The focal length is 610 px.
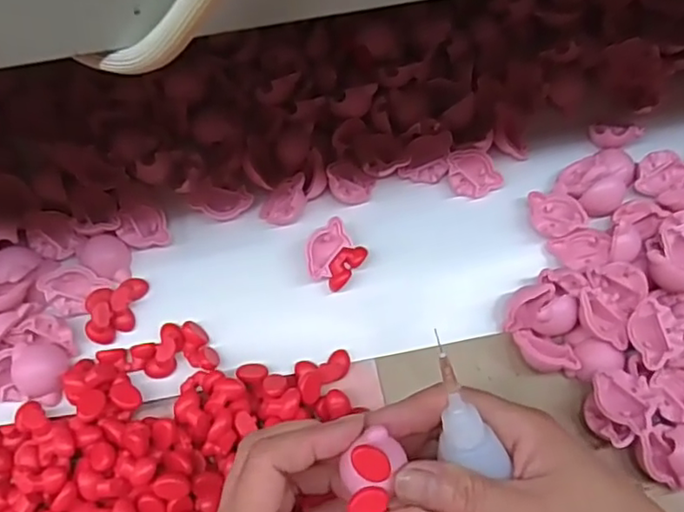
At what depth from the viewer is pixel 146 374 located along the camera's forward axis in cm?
34.1

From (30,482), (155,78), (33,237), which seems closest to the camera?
(30,482)

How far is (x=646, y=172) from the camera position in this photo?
378 millimetres

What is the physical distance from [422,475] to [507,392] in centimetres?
11.9

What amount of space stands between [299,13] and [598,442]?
279mm

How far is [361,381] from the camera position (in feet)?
1.16

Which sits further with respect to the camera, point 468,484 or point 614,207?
point 614,207

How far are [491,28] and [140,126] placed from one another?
0.25m

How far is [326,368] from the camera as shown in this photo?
340mm

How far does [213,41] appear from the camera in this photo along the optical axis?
16.32 inches

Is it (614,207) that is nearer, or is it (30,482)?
(30,482)

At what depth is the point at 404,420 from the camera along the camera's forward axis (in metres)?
0.28

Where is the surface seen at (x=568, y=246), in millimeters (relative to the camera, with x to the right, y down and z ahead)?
(138, -6, 371)

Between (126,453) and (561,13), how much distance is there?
1.269ft

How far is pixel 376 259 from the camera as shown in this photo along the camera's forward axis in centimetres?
37.5

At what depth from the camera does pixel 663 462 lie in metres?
0.32

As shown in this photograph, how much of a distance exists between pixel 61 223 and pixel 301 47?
194mm

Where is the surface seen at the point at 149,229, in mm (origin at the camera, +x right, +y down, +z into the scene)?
(-117, -16, 369)

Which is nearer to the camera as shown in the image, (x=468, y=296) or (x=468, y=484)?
(x=468, y=484)

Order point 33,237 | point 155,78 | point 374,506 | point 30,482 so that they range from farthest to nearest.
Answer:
point 155,78, point 33,237, point 30,482, point 374,506

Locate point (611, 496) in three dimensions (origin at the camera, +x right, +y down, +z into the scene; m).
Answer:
(0.112, 0.100, 0.254)

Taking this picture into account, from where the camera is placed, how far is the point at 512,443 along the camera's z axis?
10.62 inches

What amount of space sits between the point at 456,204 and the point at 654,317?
0.13 metres
